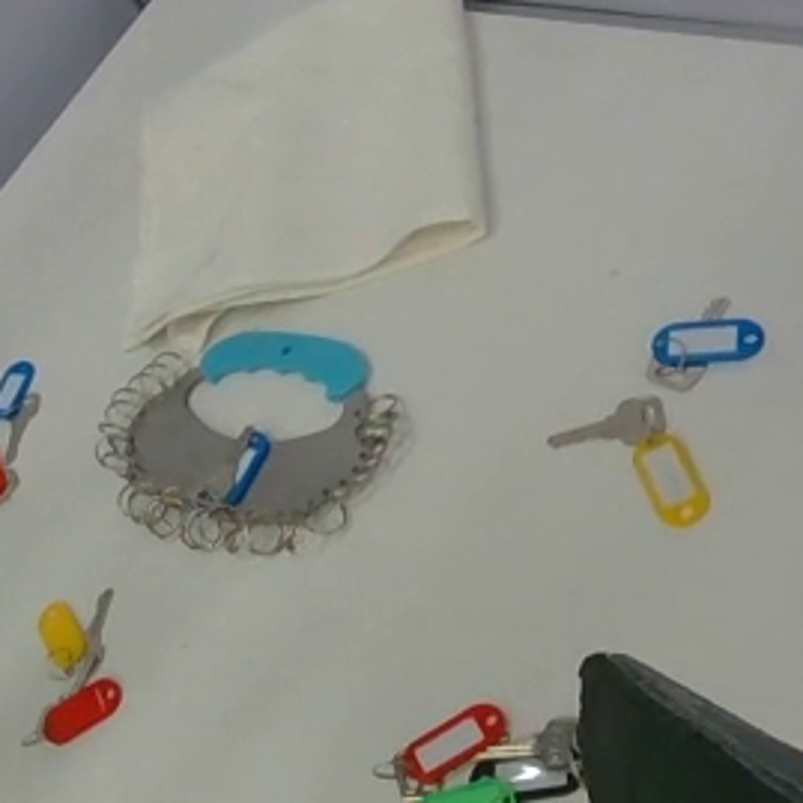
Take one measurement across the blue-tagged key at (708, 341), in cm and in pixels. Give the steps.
Actual size: about 4.9 cm
Opposite edges: (651, 348), (764, 335)
Apparent size = sqrt((764 - 651)^2 + (348 - 335)^2) = 114 px
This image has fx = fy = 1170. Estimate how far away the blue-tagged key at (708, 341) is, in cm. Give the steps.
Depth = focal length * actual size / apparent size = 1170 * 4.9 / 114 = 50.3 cm
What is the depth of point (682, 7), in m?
0.65
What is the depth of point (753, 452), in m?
0.50
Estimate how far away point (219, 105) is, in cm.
79.5
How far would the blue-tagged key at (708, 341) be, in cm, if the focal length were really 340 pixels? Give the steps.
Depth = focal length * actual size / apparent size = 340 * 4.9 / 114 = 14.6 cm
